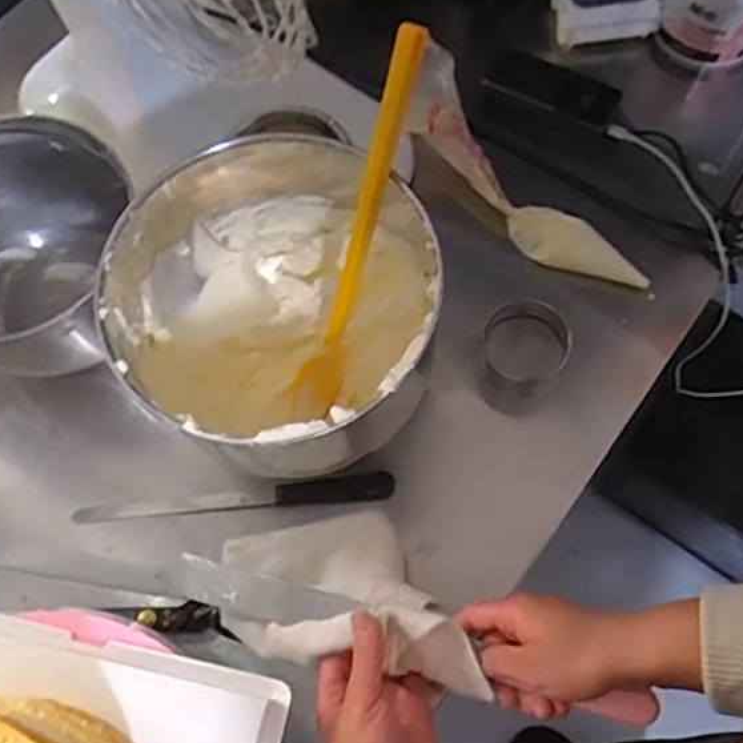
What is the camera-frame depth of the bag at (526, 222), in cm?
74.5
